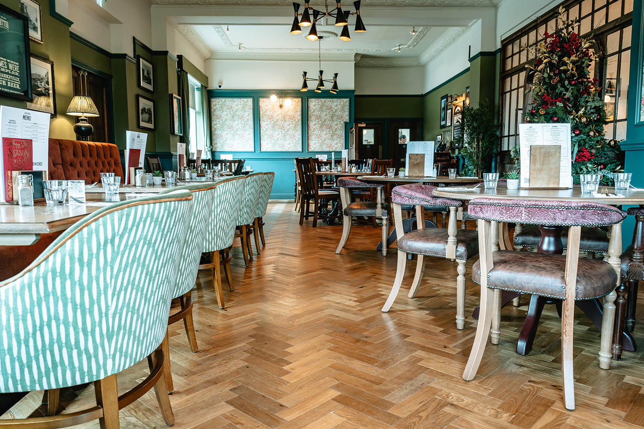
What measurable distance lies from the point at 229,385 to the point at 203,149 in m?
9.33

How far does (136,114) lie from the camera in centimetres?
660

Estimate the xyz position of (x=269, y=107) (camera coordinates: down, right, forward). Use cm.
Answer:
(-275, -135, 1064)

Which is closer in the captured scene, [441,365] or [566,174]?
[441,365]

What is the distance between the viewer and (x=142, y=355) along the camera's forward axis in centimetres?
108

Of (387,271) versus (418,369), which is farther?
(387,271)

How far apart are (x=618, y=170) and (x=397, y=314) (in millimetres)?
3025

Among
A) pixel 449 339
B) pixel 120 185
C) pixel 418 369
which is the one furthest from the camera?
pixel 120 185

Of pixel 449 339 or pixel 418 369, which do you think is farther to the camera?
pixel 449 339

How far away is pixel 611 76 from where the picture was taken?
14.8 feet

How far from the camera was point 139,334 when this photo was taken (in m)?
1.05

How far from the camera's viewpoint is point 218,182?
2526mm

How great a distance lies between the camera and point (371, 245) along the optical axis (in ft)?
15.5

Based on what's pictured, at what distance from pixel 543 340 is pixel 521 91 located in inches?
213

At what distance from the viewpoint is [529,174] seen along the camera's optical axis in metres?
2.38

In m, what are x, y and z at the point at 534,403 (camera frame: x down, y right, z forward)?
(0.72, 0.81, 1.57)

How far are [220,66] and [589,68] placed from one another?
27.5 ft

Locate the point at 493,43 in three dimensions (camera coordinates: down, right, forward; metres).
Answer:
(-3.05, 3.05, 7.40)

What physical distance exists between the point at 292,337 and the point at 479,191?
1248 millimetres

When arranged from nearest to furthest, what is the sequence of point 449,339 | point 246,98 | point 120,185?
point 449,339 → point 120,185 → point 246,98

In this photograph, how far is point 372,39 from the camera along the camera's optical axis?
9.59 meters

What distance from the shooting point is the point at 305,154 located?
1079 cm

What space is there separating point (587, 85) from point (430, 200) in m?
2.46
